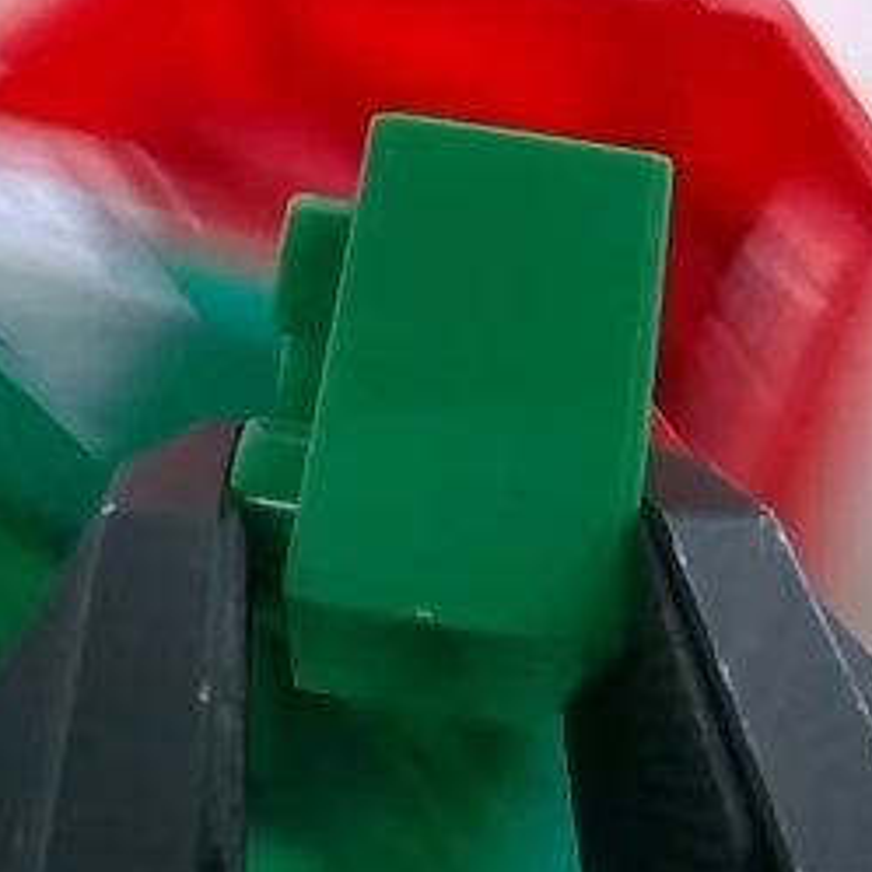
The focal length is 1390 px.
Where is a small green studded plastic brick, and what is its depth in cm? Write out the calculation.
Pixel: (467, 414)
Opposite edges: (403, 708), (492, 127)
Apparent size = √((492 − 403)² + (708 − 127)²) = 588 px
True size ≈ 3.8 cm
Distance = focal length × true size / apparent size = 1390 × 3.8 / 588 = 9.0 cm
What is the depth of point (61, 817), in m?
0.060
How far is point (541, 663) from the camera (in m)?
0.078
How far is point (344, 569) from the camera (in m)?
0.078
